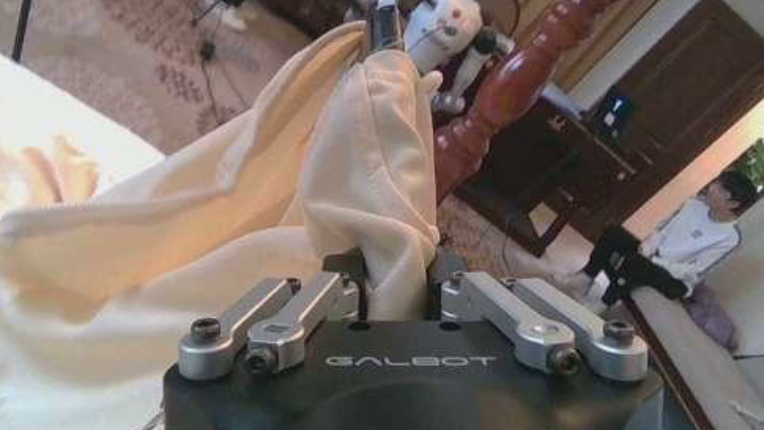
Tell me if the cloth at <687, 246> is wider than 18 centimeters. yes
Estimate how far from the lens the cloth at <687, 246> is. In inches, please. 136.3 inches
